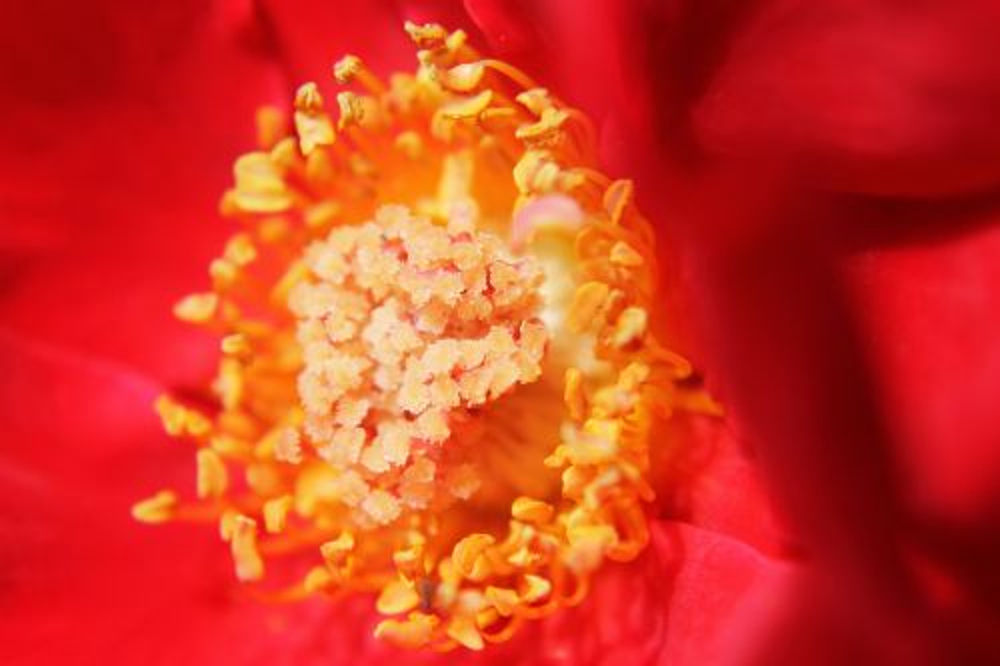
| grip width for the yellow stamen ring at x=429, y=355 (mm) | 20 |
